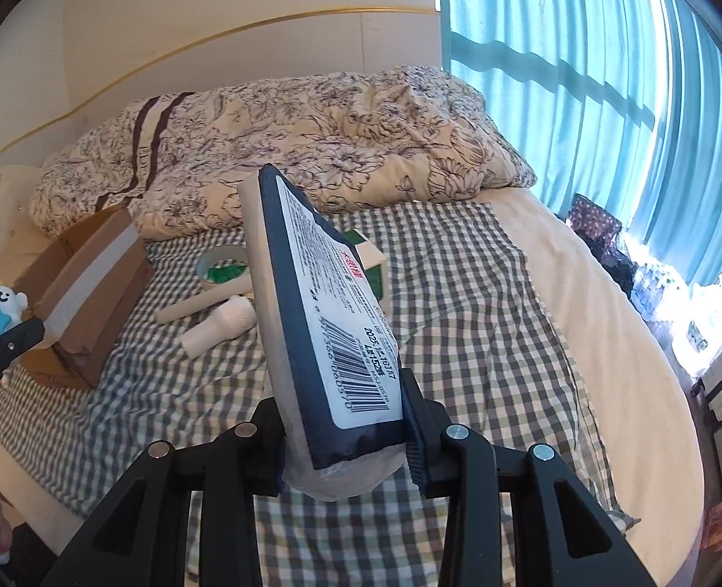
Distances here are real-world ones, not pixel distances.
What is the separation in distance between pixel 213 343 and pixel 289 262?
28.1 cm

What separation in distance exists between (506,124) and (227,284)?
1472 mm

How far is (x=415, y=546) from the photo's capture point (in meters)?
0.157

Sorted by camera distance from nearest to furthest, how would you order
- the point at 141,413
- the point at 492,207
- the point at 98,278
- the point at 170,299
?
1. the point at 141,413
2. the point at 98,278
3. the point at 170,299
4. the point at 492,207

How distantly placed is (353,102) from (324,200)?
0.304 meters

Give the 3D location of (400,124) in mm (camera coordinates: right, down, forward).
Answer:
(83, -341, 527)

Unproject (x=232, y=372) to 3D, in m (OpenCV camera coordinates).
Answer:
(-0.139, 0.086, 0.294)

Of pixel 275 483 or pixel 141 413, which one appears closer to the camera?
pixel 275 483

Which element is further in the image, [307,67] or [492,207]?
[307,67]

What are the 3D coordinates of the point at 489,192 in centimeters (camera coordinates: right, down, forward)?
(27.4, -21.5, 56.4)

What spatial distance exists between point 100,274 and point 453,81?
0.983 m

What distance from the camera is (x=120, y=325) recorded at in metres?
0.347

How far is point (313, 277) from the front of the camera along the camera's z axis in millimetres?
98

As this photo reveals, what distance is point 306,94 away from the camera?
0.663 m

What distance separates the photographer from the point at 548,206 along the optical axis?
4.811 feet

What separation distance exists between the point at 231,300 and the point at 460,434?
0.319 m

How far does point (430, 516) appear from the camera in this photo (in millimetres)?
173

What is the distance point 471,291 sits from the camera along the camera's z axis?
1.155 feet

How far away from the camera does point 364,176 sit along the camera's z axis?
507mm

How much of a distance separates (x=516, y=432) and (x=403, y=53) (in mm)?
1334

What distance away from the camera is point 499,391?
246 millimetres

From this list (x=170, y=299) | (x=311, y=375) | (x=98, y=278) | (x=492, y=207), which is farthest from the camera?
(x=492, y=207)

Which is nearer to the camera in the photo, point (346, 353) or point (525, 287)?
point (346, 353)
